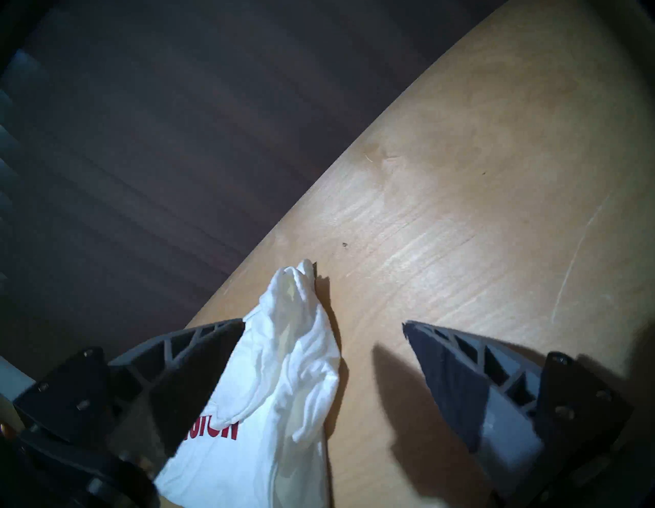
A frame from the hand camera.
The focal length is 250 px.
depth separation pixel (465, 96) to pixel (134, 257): 92.2 cm.
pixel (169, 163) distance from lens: 84.9 cm.
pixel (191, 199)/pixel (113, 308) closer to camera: Pixel (191, 199).
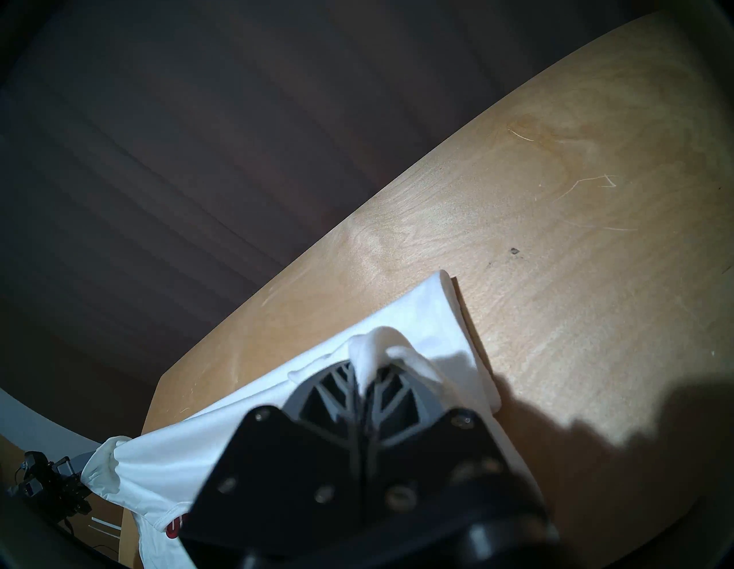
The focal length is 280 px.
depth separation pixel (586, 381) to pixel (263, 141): 64.5 cm.
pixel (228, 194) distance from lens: 86.5 cm.
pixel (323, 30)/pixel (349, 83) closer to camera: Pixel (323, 30).
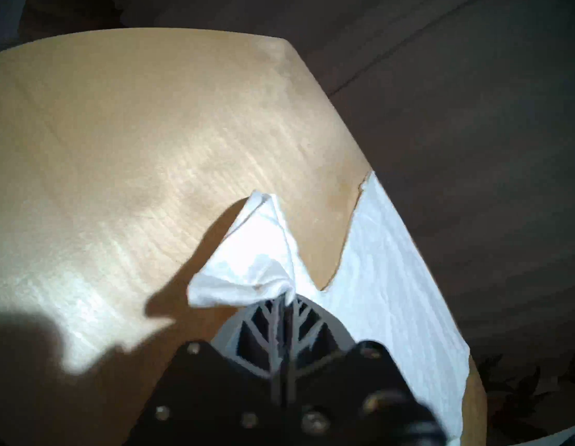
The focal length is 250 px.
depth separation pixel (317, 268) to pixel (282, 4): 57.1 cm.
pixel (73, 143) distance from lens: 12.5 cm.
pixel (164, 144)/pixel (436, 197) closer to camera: Pixel (164, 144).
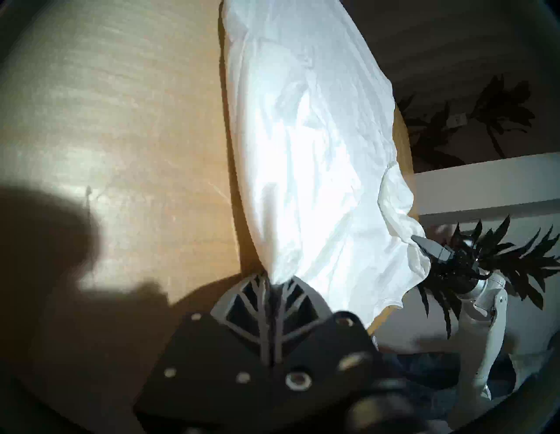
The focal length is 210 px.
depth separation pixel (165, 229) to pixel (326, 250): 8.5 cm.
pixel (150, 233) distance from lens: 7.8 cm.
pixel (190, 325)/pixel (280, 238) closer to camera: Pixel (190, 325).
